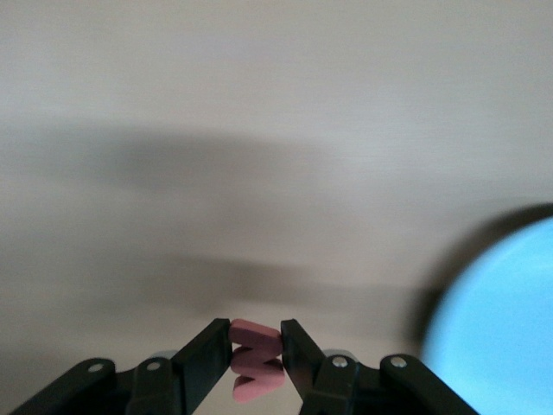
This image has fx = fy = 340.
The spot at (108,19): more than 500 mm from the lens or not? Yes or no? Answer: No
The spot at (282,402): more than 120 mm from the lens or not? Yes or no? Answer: Yes
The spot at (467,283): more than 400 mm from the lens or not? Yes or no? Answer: No
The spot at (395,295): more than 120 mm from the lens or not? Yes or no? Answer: Yes
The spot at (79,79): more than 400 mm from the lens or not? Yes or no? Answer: No
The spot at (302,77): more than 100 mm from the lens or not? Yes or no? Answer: Yes
